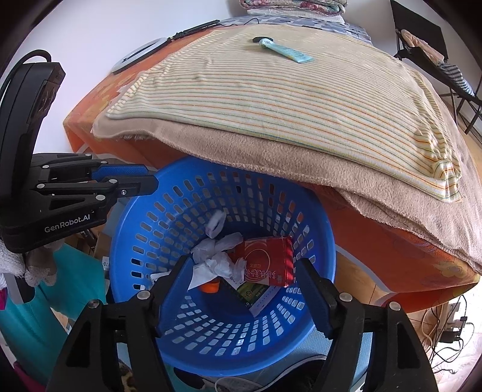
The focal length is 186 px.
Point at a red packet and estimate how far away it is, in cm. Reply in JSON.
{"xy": [267, 259], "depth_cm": 28.9}
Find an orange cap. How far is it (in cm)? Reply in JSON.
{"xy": [209, 286], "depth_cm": 33.9}
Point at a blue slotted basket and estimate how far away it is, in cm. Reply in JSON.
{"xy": [326, 229], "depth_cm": 16.4}
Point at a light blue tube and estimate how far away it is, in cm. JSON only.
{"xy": [286, 52], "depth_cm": 20.5}
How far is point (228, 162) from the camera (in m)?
0.153
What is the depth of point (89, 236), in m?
0.409
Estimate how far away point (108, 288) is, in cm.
34.9
